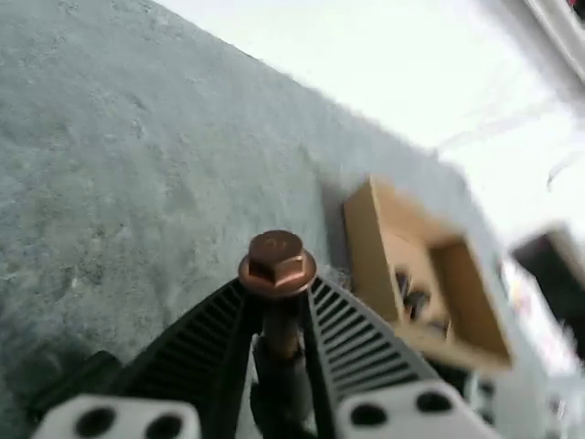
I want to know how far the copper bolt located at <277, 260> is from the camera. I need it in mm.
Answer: The camera is 108 mm from the copper bolt located at <277, 260>.
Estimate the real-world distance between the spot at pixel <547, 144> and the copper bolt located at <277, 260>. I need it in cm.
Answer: Best guess: 78.4 cm.
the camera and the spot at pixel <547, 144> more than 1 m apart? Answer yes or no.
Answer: no
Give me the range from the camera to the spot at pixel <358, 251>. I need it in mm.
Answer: Its depth is about 347 mm.
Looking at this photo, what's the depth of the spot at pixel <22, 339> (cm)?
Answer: Somewhere near 16.2 cm.
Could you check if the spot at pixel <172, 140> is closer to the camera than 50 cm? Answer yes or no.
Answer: yes
